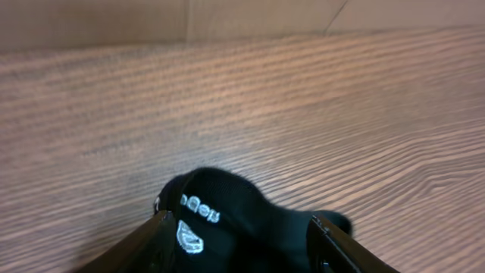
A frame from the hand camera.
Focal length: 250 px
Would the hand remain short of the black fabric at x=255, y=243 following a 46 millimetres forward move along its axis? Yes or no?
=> no
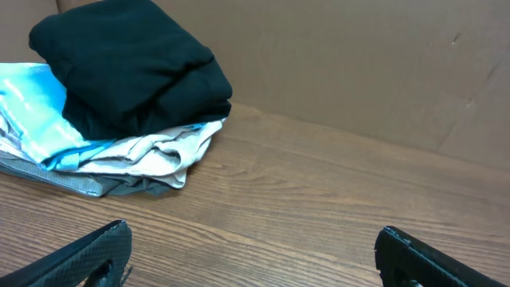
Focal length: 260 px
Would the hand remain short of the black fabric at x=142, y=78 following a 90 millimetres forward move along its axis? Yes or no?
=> yes
